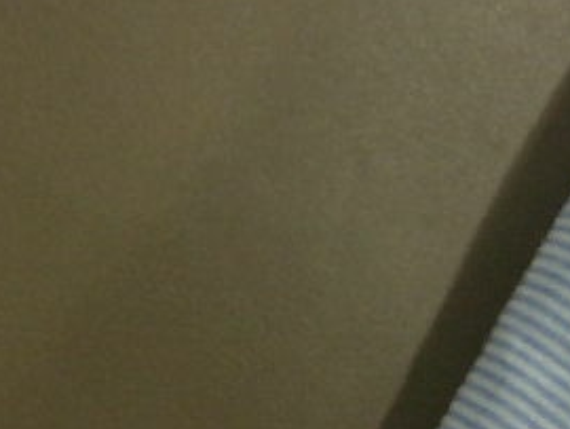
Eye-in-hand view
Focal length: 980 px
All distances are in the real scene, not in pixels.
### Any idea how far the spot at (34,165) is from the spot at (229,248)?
2.9 centimeters.

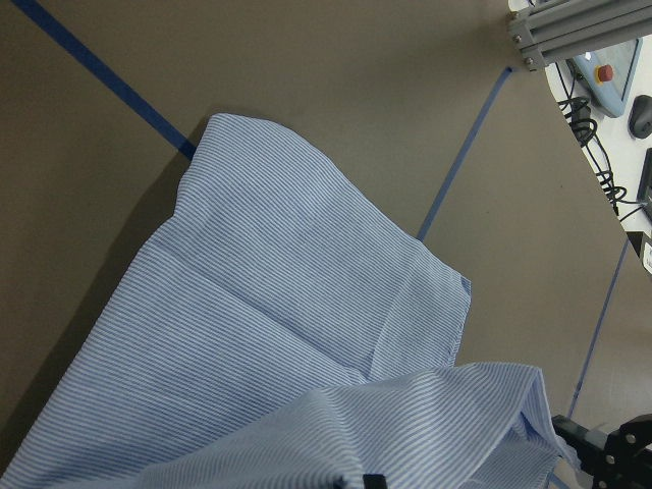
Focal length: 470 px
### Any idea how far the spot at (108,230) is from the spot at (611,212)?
72.8 centimeters.

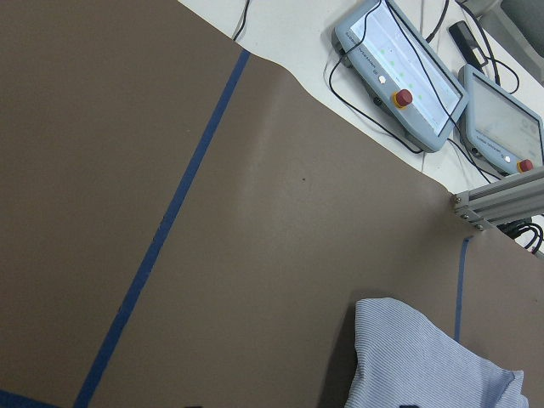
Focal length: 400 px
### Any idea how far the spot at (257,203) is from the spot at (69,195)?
17.7 centimeters.

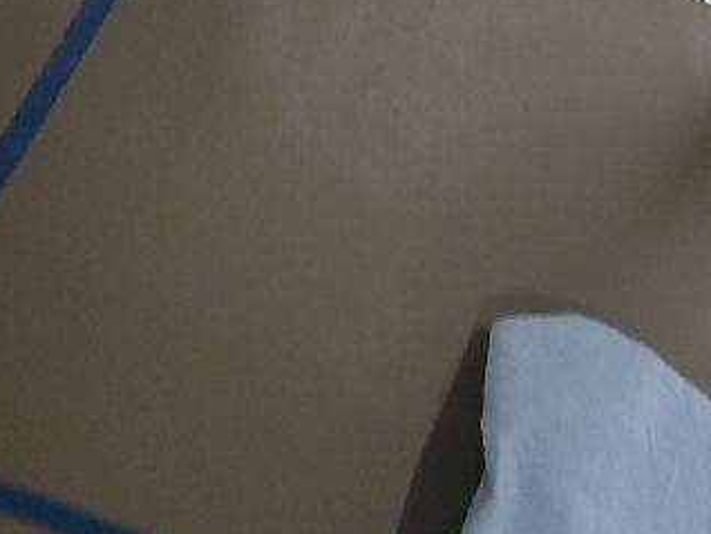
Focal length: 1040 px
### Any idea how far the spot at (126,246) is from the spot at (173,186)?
2.9 centimeters.

